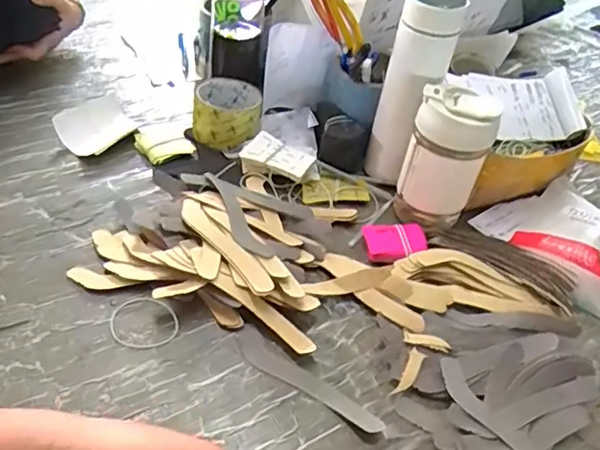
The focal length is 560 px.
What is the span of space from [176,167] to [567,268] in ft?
1.471

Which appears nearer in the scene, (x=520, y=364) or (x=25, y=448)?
(x=25, y=448)

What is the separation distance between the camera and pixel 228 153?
0.698 metres

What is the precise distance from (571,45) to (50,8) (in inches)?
36.07

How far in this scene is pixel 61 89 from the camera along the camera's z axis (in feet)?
2.571

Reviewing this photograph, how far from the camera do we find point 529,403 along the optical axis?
48.6 centimetres

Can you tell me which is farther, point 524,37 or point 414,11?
point 524,37

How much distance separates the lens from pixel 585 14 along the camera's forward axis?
111.3 centimetres

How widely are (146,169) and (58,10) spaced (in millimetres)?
321

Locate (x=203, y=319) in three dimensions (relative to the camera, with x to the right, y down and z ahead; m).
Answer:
(-0.090, 0.088, 0.518)

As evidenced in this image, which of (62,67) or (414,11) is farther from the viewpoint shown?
(62,67)

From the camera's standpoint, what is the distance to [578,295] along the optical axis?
1.929 feet

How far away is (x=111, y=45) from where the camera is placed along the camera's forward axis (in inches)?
36.11

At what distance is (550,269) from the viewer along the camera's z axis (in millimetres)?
589

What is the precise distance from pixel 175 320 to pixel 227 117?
27.4 centimetres

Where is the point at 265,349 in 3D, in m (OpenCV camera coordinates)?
(-0.031, 0.112, 0.503)

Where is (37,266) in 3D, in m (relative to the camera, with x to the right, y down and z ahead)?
(-0.259, 0.041, 0.542)

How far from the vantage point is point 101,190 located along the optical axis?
0.635 metres

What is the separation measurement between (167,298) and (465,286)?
0.294 metres

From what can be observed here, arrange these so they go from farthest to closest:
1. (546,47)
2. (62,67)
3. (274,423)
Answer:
1. (546,47)
2. (62,67)
3. (274,423)

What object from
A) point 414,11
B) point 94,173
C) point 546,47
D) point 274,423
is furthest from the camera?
point 546,47

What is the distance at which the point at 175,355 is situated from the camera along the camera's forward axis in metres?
0.487

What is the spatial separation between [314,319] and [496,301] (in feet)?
0.594
